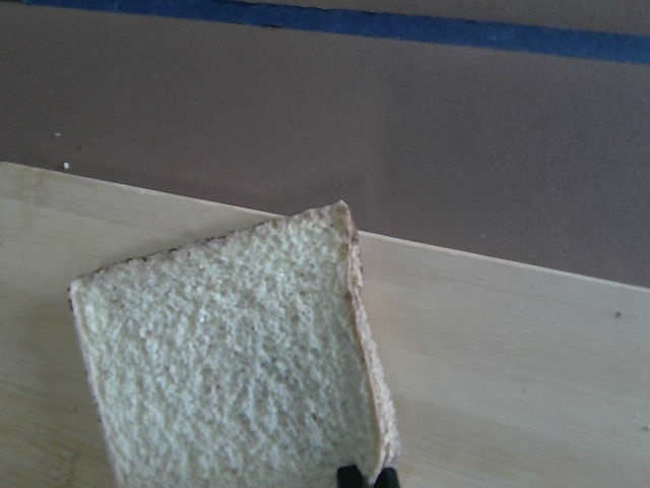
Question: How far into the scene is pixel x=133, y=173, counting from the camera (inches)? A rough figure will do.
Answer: around 8 in

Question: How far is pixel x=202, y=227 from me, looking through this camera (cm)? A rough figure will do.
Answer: around 18 cm

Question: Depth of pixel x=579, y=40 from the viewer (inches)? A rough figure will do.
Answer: around 7 in

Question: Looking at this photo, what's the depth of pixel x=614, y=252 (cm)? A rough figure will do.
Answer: around 16 cm

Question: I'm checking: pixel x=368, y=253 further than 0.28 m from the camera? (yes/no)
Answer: no

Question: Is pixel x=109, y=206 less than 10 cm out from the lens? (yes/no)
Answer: no

